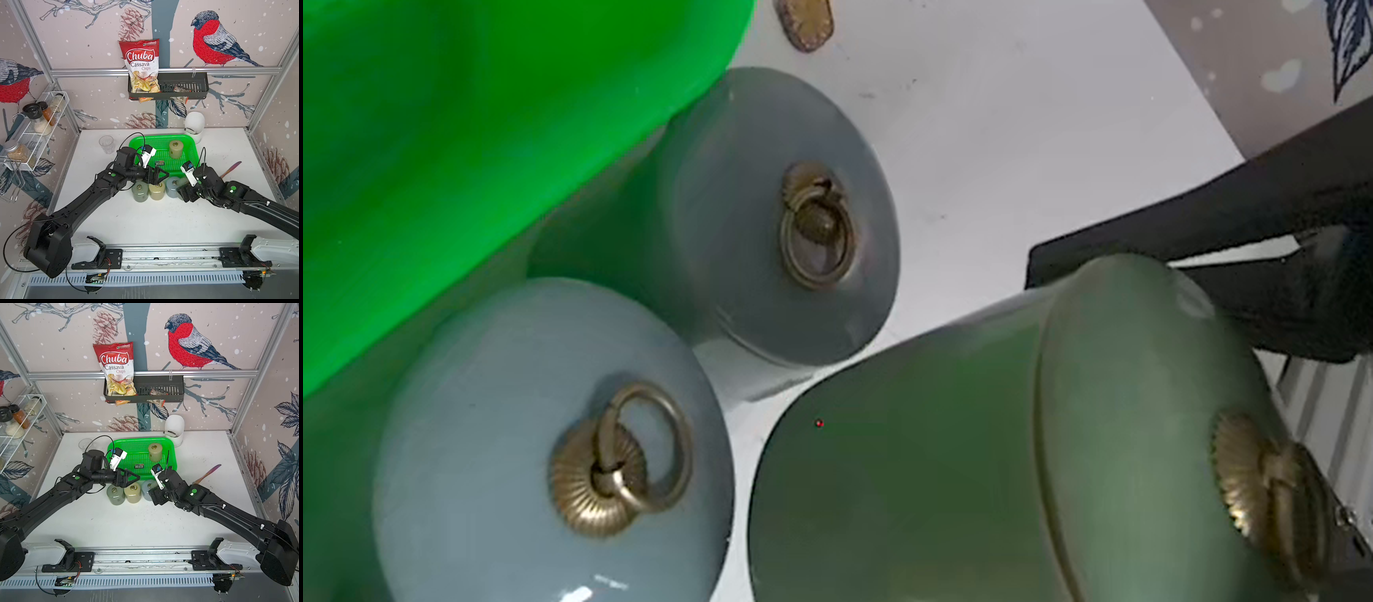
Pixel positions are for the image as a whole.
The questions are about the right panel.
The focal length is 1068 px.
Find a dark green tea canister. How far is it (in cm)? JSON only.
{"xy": [959, 529], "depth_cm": 17.3}
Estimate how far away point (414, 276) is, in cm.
20.1
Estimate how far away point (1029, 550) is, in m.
0.163
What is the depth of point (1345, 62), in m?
0.683
